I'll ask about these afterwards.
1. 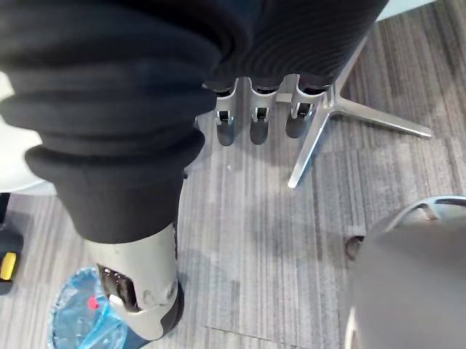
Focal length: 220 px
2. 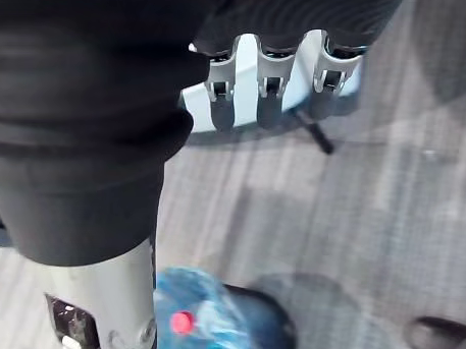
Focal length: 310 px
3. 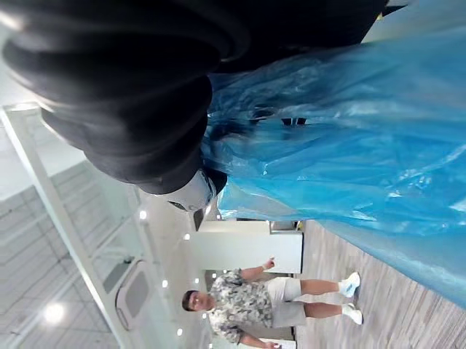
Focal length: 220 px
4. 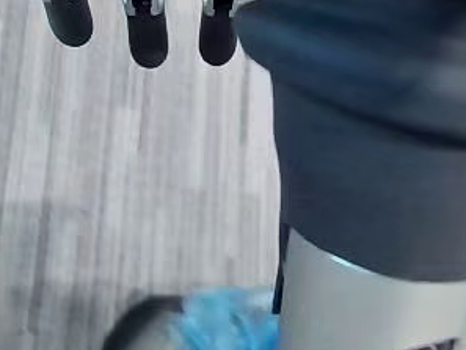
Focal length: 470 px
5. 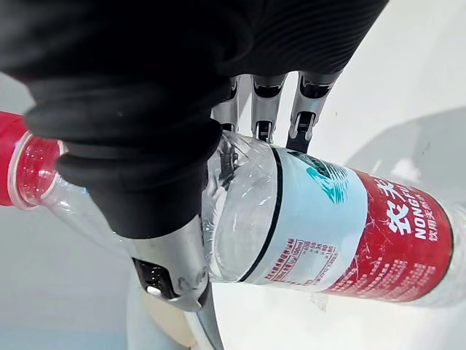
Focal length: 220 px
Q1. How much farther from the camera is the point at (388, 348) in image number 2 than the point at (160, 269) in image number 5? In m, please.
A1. 0.422 m

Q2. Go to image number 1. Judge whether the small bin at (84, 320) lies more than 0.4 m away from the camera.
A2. Yes

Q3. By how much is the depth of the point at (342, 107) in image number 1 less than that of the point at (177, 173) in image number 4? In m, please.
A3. 0.098 m

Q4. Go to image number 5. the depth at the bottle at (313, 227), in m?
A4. About 0.086 m

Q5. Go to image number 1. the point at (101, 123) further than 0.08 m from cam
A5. No

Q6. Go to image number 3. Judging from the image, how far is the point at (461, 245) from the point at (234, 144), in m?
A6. About 0.110 m

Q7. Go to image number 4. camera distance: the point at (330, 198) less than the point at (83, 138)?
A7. Yes

